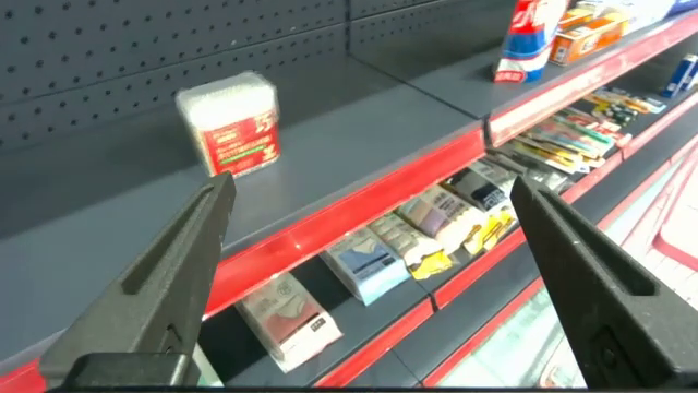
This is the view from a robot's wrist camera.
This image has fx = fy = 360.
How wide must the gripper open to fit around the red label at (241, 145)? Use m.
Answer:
Maybe 0.08 m.
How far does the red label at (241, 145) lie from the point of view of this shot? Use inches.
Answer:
About 15 in.
